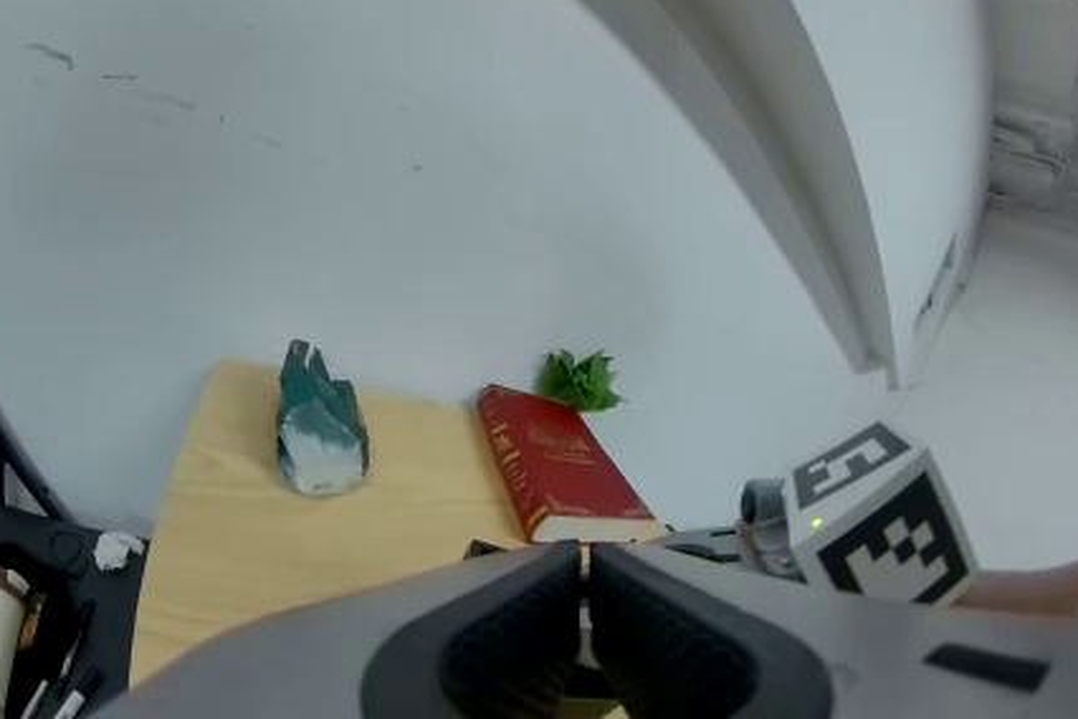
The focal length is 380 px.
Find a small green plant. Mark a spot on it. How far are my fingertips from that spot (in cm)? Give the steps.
Where the fingertips would meet: pixel (609, 528), depth ≈ 11.0 cm
Small green plant: pixel (580, 383), depth ≈ 67.1 cm
Ahead = object depth − fingertip depth = 67.1 − 11.0 = 56.1 cm
Right of the fingertips ≈ -1.3 cm
Down from the fingertips ≈ 0.1 cm
Distance = √(ahead² + right² + down²) = √(56.1² + (-1.3)² + 0.1²) = 56.1 cm
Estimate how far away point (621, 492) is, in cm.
50.7
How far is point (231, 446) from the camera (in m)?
0.27
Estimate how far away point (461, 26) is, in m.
0.35
